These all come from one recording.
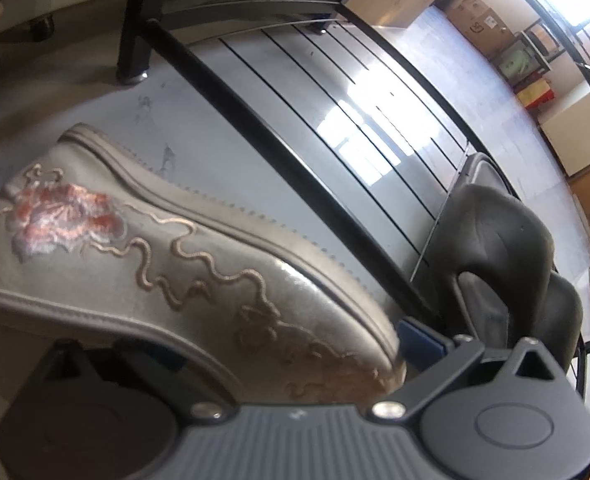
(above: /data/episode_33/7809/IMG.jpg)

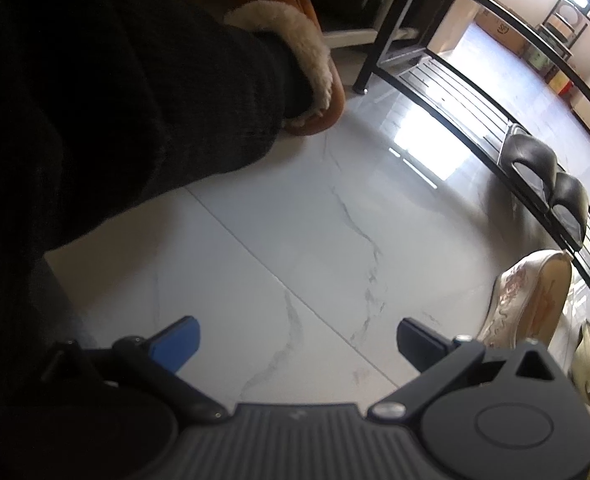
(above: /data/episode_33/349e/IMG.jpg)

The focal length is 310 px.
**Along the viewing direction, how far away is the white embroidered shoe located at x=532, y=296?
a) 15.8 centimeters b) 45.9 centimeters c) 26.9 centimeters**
c) 26.9 centimeters

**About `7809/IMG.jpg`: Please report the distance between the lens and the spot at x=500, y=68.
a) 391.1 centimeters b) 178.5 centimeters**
b) 178.5 centimeters

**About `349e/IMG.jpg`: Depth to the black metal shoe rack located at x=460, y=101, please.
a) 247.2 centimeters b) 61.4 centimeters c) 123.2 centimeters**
b) 61.4 centimeters

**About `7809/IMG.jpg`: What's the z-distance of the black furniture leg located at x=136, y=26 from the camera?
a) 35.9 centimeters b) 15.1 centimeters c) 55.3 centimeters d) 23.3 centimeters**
b) 15.1 centimeters

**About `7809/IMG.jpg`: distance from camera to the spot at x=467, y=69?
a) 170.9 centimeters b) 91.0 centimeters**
b) 91.0 centimeters

